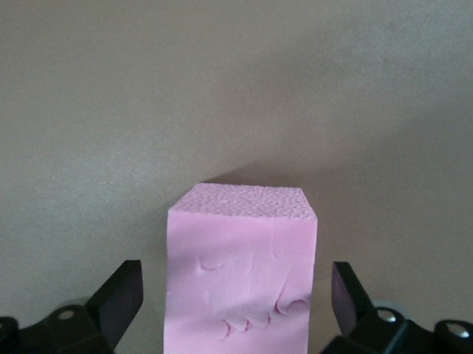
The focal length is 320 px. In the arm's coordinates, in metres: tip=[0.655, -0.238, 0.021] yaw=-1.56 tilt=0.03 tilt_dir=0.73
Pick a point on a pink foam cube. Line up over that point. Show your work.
Pink foam cube: at (240, 275)
Spot straight below the gripper: (236, 279)
Offset right in the picture ≈ 0.004 m
Offset up in the picture ≈ 0.017 m
Picture right, in the arm's axes = (cos(yaw), sin(yaw)) = (cos(-1.56), sin(-1.56)) = (0.011, -1.000)
Picture up, in the arm's axes = (-sin(yaw), cos(yaw)) = (1.000, 0.011)
Move = offset right · picture right + offset up · picture up = 0.004 · (0.011, -1.000) + 0.017 · (1.000, 0.011) = (0.017, -0.004) m
Target = tip + move = (0.655, -0.238) + (0.017, -0.004) = (0.672, -0.242) m
Length of the move = √(0.017² + (-0.004)²) = 0.017 m
Lined up already (within 0.02 m)? 0.017 < 0.02, so yes
